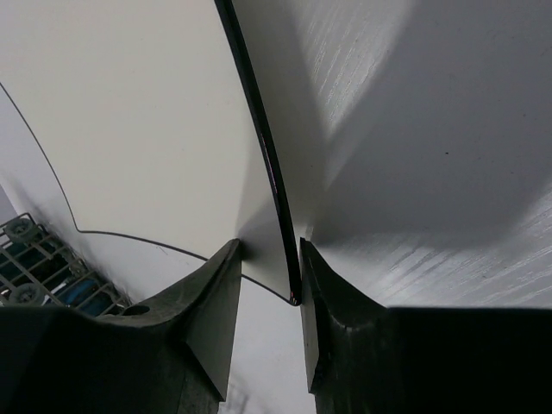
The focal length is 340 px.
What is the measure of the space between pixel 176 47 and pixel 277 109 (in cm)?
4.1

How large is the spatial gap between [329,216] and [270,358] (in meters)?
0.174

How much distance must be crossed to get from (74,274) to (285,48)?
445 millimetres

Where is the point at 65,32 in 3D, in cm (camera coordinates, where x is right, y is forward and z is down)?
(-10.0, 15.3, -7.9)

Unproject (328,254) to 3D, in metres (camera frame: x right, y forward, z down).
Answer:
(0.020, 0.151, 0.022)

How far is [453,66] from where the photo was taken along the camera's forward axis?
84mm

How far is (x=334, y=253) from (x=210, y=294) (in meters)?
0.073

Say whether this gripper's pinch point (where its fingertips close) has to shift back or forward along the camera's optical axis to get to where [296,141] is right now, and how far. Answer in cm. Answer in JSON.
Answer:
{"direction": "back", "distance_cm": 2.6}

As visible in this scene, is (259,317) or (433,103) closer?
(433,103)

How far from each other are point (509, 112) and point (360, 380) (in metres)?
0.077

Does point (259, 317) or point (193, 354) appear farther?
point (259, 317)

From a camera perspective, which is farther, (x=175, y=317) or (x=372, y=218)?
(x=372, y=218)

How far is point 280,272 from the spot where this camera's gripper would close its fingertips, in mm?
31

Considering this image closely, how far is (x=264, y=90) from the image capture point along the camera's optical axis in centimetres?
11.8

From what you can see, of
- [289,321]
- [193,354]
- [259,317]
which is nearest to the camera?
[193,354]

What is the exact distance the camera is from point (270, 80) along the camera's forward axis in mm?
115

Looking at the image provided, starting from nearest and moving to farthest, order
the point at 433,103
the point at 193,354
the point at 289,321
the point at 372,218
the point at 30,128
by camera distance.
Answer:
the point at 193,354, the point at 433,103, the point at 372,218, the point at 289,321, the point at 30,128

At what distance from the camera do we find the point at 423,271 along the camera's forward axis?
0.414 ft

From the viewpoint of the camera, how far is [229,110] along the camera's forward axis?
4.88 inches

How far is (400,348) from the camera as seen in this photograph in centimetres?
3.1

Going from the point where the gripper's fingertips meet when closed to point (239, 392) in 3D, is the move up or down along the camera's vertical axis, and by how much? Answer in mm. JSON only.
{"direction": "down", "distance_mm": 196}

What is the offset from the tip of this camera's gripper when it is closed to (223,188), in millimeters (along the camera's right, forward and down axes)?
(-22, 8, -26)

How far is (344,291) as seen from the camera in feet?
0.287

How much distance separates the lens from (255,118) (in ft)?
0.394

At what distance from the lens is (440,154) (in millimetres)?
98

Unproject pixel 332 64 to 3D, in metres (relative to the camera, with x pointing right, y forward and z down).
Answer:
(0.015, 0.100, -0.042)

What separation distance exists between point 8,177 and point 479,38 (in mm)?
537
